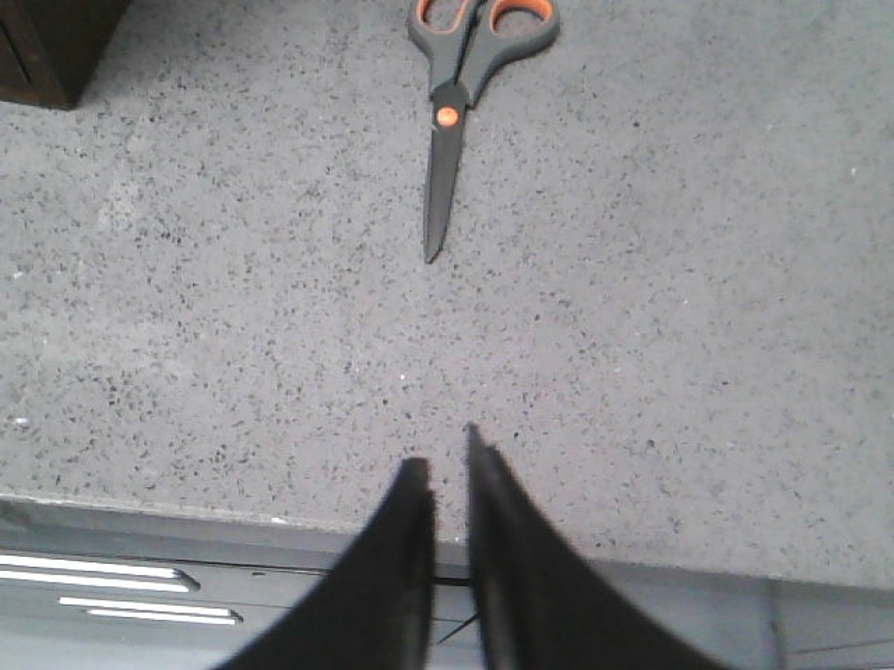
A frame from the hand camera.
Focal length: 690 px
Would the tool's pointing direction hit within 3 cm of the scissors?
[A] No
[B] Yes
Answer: [A] No
